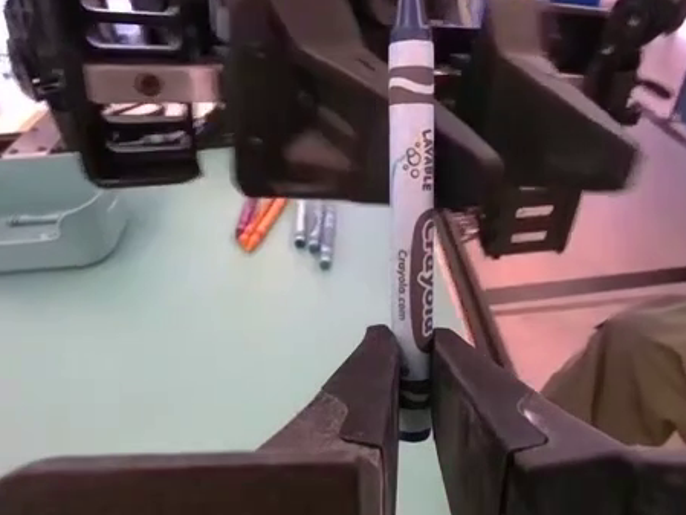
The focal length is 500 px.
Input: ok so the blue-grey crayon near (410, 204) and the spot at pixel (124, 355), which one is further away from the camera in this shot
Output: That would be the spot at pixel (124, 355).
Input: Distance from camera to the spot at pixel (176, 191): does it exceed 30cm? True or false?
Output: True.
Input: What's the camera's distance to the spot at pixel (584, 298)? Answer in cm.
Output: It's 169.0cm away.
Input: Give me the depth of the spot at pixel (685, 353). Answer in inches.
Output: Somewhere near 25.4in.
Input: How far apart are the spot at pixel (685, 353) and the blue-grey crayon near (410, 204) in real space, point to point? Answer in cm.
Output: Looks like 72.2cm.
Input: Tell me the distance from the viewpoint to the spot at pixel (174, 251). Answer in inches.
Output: I'd estimate 17.8in.
